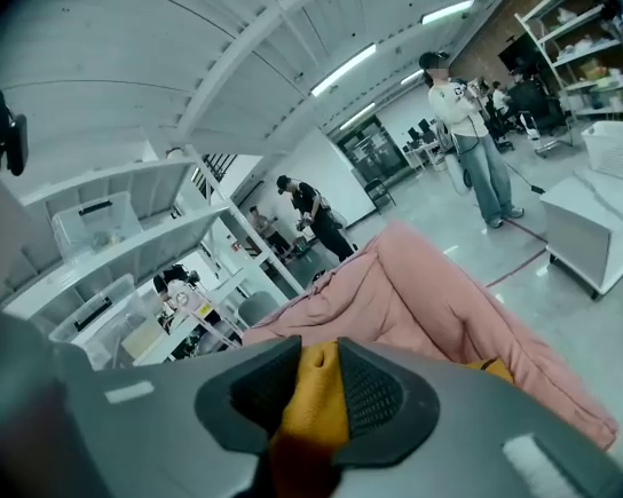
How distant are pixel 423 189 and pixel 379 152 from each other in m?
2.24

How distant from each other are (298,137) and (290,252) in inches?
121.47

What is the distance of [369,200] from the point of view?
170.08 inches

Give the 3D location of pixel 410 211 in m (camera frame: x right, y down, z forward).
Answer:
(1.773, -0.687, 2.797)

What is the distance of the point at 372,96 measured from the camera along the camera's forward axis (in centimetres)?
365.8

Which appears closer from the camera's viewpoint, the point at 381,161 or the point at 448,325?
the point at 448,325

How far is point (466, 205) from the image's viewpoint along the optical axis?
66.39 inches

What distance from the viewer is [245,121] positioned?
2407 millimetres

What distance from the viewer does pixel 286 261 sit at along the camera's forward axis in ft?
15.80

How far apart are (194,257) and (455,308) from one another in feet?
12.37

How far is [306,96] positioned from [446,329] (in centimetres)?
392.4

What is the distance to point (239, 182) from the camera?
3901 mm

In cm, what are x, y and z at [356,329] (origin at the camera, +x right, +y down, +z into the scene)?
(12.7, 22.8, 45.5)

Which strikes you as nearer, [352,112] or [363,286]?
[363,286]

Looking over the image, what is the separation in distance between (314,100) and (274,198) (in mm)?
2757

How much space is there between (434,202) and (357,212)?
221.7 centimetres

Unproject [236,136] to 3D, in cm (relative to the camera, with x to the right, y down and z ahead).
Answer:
(-130.1, -191.2, 256.1)

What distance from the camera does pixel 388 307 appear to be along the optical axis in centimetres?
45.4

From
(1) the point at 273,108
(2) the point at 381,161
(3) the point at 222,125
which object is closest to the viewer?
(3) the point at 222,125

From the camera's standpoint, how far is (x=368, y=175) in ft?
16.32

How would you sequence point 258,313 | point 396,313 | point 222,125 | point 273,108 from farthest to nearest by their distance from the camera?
point 273,108 > point 222,125 > point 258,313 > point 396,313

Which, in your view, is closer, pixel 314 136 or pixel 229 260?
pixel 229 260

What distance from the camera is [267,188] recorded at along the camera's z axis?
4778 mm
